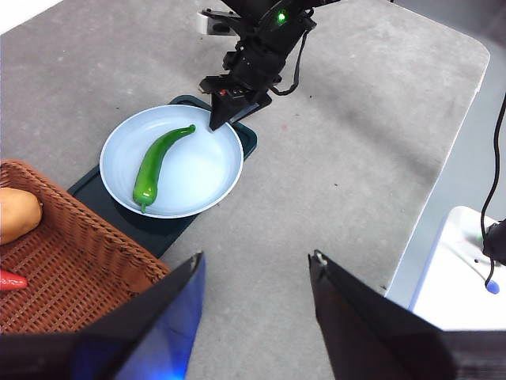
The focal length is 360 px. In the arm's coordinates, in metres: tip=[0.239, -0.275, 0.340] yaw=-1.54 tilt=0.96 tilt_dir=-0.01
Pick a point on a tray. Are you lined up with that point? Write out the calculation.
Tray: pixel (146, 229)
Where the gripper would land if lowered vertically: (244, 379)
Offset right in the picture ≈ -0.135 m
Offset up in the picture ≈ 0.175 m
Picture right, in the arm's axes = (cos(yaw), sin(yaw)) = (cos(-1.54), sin(-1.54)) = (0.031, -1.000)
Picture up, in the arm's axes = (-sin(yaw), cos(yaw)) = (1.000, 0.031)
Move = offset right * picture right + offset up * picture up = -0.135 * (0.031, -1.000) + 0.175 * (1.000, 0.031) = (0.171, 0.140) m
Goal = tip + move = (0.239, -0.275) + (0.171, 0.140) = (0.410, -0.135) m
Distance to move = sqrt(0.171^2 + 0.140^2) = 0.221 m
Lined up (within 0.02 m)? 0.221 >= 0.02, so no
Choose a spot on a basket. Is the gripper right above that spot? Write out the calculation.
Basket: pixel (72, 270)
Where the gripper would land if lowered vertically: (244, 379)
Offset right in the picture ≈ -0.210 m
Offset up in the picture ≈ 0.114 m
Picture right, in the arm's axes = (cos(yaw), sin(yaw)) = (cos(-1.54), sin(-1.54)) = (0.031, -1.000)
Picture up, in the arm's axes = (-sin(yaw), cos(yaw)) = (1.000, 0.031)
Move = offset right * picture right + offset up * picture up = -0.210 * (0.031, -1.000) + 0.114 * (1.000, 0.031) = (0.107, 0.214) m
Goal = tip + move = (0.239, -0.275) + (0.107, 0.214) = (0.346, -0.061) m
Distance to move = sqrt(0.107^2 + 0.214^2) = 0.239 m
Lined up (within 0.02 m)? 0.239 >= 0.02, so no
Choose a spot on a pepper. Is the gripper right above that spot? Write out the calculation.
Pepper: pixel (159, 162)
Where the gripper would land if lowered vertically: (244, 379)
Offset right in the picture ≈ -0.130 m
Offset up in the picture ≈ 0.273 m
Picture right, in the arm's axes = (cos(yaw), sin(yaw)) = (cos(-1.54), sin(-1.54)) = (0.031, -1.000)
Picture up, in the arm's axes = (-sin(yaw), cos(yaw)) = (1.000, 0.031)
Move = offset right * picture right + offset up * picture up = -0.130 * (0.031, -1.000) + 0.273 * (1.000, 0.031) = (0.269, 0.138) m
Goal = tip + move = (0.239, -0.275) + (0.269, 0.138) = (0.508, -0.137) m
Distance to move = sqrt(0.269^2 + 0.138^2) = 0.302 m
Lined up (within 0.02 m)? 0.302 >= 0.02, so no
